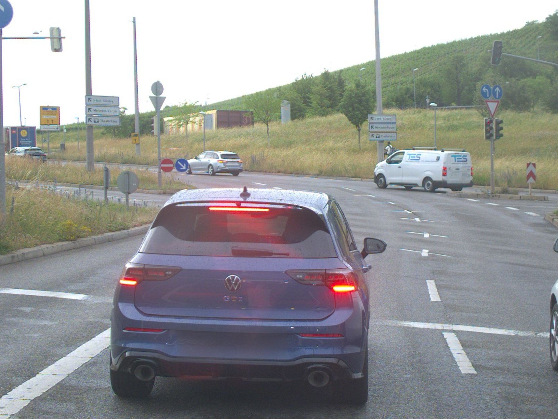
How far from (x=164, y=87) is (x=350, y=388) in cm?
4372

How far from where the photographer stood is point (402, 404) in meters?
8.32

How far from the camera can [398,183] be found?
55.5 m

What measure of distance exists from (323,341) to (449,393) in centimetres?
180

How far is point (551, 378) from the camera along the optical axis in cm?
969

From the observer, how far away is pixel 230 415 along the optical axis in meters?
7.54

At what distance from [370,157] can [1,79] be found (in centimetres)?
5511

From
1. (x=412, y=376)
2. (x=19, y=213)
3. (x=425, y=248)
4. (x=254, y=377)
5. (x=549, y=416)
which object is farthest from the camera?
(x=425, y=248)

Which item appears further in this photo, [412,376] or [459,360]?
[459,360]

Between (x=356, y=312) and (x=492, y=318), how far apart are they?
641cm

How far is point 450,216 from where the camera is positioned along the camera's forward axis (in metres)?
35.2

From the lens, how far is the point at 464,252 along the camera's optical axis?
23871mm

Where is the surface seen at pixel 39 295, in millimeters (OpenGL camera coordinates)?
(-2968, -1053, -14765)

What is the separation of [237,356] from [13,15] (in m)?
14.6

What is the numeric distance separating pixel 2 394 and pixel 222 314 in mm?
1850

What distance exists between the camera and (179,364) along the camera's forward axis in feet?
24.7

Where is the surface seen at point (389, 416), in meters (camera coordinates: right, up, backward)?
(0.71, -1.33, -7.75)

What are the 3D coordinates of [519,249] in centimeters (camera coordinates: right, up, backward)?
(495, -82, -2465)

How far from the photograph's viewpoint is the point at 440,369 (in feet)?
32.8

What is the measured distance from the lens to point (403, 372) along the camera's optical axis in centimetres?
982

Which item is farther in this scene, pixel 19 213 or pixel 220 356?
pixel 19 213

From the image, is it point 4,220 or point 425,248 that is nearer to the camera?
point 4,220

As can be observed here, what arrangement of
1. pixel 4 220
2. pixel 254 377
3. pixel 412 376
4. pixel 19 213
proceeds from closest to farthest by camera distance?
pixel 254 377 → pixel 412 376 → pixel 4 220 → pixel 19 213
